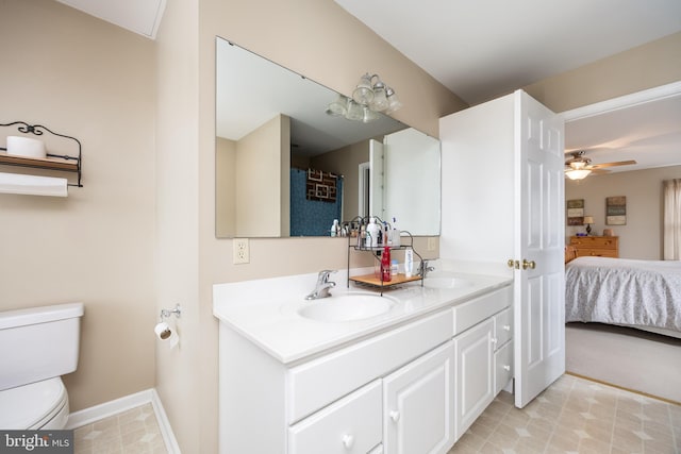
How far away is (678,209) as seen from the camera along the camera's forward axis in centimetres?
521

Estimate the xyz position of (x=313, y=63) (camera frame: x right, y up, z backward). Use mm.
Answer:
(-143, 863, -1487)

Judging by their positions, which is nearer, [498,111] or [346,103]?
[346,103]

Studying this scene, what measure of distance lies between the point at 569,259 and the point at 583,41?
3518 millimetres

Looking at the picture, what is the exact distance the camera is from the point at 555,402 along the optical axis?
1.92 metres

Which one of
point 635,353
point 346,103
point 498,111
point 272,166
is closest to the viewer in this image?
point 272,166

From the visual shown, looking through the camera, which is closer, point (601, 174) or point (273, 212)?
point (273, 212)

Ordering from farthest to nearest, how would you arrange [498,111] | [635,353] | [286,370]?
[635,353] → [498,111] → [286,370]

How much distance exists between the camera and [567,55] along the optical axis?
206 cm

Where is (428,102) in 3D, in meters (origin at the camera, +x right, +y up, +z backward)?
(0.70, 1.00, -2.27)

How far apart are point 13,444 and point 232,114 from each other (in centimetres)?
150

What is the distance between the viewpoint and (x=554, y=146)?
2158 mm

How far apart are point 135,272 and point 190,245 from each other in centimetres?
94

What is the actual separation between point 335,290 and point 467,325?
2.33 ft

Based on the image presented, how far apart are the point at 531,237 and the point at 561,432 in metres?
1.15

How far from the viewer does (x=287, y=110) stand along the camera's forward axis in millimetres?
1421

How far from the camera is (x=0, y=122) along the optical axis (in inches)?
55.8

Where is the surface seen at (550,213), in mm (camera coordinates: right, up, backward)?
(1576, 104, -2119)

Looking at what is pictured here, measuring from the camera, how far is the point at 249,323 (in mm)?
1002

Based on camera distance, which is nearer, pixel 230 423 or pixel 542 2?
pixel 230 423

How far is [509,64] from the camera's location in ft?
7.11

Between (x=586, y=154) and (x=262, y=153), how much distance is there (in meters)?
5.63

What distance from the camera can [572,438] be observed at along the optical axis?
62.3 inches
